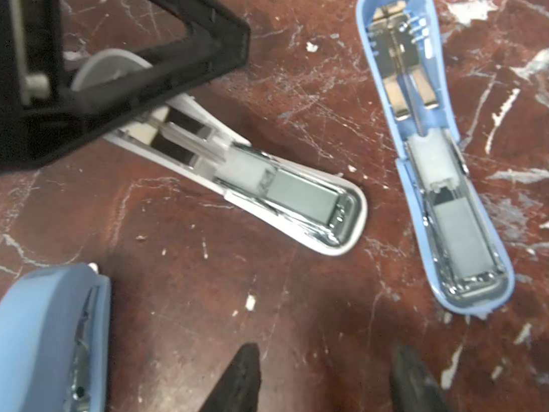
Q1. If the white stapler @ (269, 186) were moved halfway toward the blue stapler @ (435, 155), would it then be left of the blue stapler @ (435, 155) in the camera's view?
(a) no
(b) yes
A1. (b) yes

Q2. If the image is rotated 180 degrees, which side of the white stapler @ (269, 186) does the blue stapler @ (435, 155) end up on: right or left?
(a) left
(b) right
A2. (a) left

